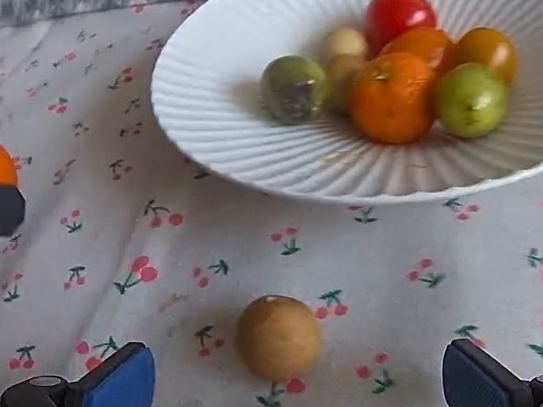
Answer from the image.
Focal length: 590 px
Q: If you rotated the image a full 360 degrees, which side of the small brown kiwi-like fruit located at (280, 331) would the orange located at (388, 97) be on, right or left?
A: right
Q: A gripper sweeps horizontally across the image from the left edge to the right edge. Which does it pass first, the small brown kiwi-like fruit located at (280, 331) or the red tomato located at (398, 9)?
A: the small brown kiwi-like fruit
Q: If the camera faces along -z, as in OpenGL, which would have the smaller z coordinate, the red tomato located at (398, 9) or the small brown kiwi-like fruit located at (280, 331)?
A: the red tomato
